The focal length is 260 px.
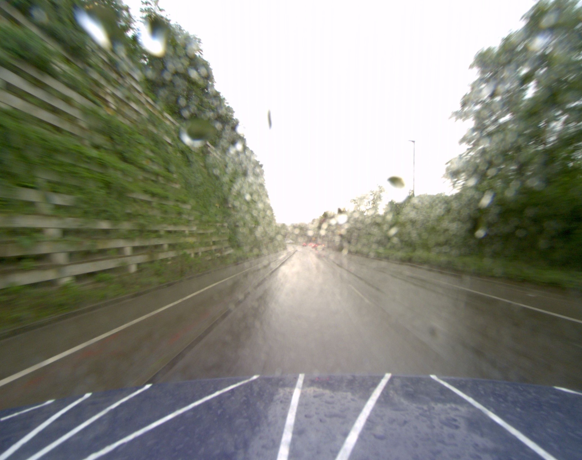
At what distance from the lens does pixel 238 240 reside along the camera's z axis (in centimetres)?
2341

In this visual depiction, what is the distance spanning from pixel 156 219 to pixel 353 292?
27.4 feet

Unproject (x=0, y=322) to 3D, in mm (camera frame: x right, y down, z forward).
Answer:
(-4632, 1495, 4234)

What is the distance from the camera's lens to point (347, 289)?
345 inches

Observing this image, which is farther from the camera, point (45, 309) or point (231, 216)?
point (231, 216)

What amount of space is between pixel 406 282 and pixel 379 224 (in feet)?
57.2

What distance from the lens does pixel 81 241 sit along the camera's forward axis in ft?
23.5

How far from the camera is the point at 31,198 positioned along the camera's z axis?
598 centimetres

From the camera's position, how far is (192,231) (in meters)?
14.0

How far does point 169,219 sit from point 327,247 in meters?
54.3

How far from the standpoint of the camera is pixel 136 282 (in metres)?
8.45

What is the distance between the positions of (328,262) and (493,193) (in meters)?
13.5

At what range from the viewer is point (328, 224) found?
6104cm

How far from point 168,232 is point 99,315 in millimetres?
6464

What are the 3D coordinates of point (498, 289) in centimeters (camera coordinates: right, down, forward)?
(625, 177, 728)

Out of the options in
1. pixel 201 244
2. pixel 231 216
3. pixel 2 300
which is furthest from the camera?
pixel 231 216

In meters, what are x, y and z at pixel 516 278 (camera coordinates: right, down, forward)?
(6.78, 1.47, 7.29)

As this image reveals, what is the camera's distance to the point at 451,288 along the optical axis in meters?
8.26

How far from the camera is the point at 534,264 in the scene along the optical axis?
7944 mm

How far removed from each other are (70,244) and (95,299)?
1858 millimetres

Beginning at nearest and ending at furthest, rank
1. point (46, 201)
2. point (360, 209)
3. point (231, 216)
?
point (46, 201) < point (231, 216) < point (360, 209)

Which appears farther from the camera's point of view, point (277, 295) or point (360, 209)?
point (360, 209)

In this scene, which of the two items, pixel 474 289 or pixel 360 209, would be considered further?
pixel 360 209
